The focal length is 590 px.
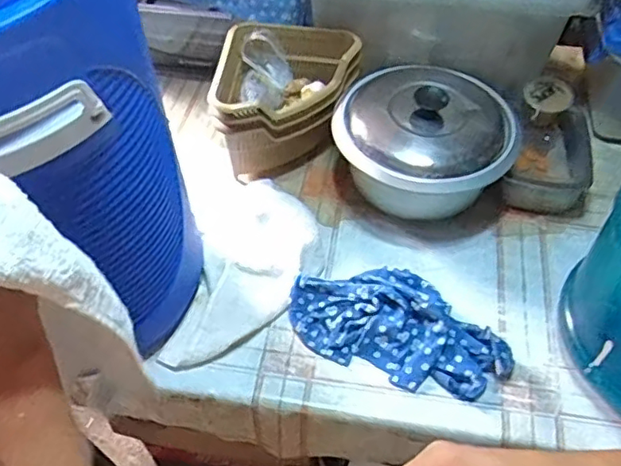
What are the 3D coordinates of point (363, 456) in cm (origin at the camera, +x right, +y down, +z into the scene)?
(6.9, 29.1, 76.7)

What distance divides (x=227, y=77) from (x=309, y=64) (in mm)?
132

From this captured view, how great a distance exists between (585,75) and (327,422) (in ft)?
2.688

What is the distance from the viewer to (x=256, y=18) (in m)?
0.952

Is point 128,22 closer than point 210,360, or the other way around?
point 128,22

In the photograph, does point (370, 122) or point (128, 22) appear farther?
point (370, 122)

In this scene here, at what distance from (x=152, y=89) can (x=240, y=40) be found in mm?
388

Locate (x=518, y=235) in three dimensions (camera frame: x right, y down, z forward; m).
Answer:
(0.309, 0.004, 0.874)

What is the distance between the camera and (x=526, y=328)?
77.5 centimetres

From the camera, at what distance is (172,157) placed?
2.143 ft

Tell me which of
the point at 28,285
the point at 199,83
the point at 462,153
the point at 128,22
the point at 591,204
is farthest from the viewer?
the point at 199,83

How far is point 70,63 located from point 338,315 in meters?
0.456

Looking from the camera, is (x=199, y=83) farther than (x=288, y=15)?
Yes

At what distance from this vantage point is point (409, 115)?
821 millimetres

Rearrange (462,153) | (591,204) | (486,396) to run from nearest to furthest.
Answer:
(486,396)
(462,153)
(591,204)

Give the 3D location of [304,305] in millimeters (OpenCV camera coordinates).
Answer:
(-7, 97, 783)

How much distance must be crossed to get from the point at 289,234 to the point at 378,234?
0.139 m

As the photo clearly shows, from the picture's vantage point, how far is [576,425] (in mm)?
691

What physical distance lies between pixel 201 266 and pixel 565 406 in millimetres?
495

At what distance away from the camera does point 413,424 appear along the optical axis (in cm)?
70.2

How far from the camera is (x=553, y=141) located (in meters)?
0.905

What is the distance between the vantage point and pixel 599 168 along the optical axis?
957mm

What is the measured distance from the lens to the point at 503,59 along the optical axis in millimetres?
922
